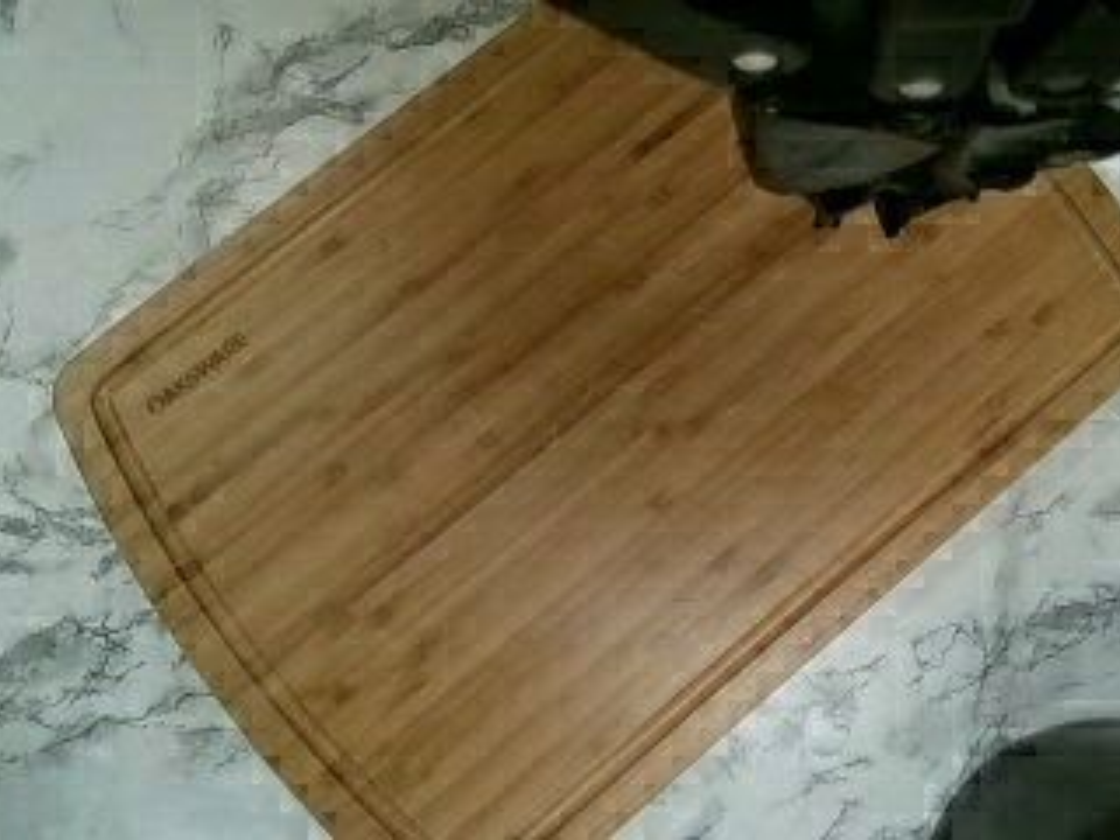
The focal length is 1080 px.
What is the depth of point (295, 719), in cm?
43.3
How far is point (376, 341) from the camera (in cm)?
46.0
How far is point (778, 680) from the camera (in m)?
0.440
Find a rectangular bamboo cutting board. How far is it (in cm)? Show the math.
Pixel: (617, 456)
Endpoints: (395, 117), (825, 647)
Size in the image = sqrt((825 - 395)^2 + (647 - 117)^2) = 682 px
Real size: about 29.4 cm
Depth = focal length * real size / size in the image = 1080 * 29.4 / 682 = 46.6 cm
